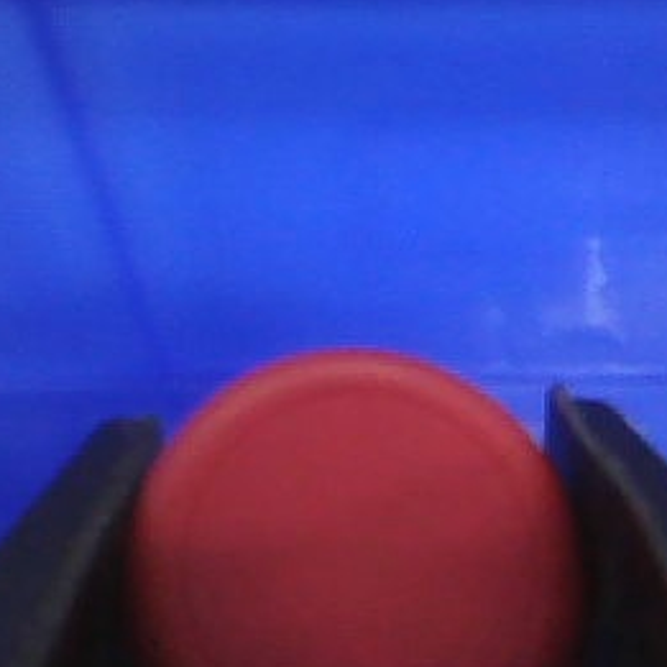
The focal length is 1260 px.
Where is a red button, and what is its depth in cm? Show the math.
Pixel: (356, 571)
Edges: (131, 576), (581, 576)
Size in the image = 581 - 131 = 450 px
True size ~ 3.5 cm
Depth = focal length * true size / size in the image = 1260 * 3.5 / 450 = 9.8 cm
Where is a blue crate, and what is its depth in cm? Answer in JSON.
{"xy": [21, 60], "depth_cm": 16.9}
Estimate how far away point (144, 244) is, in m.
0.209
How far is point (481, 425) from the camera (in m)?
0.105
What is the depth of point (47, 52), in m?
0.168
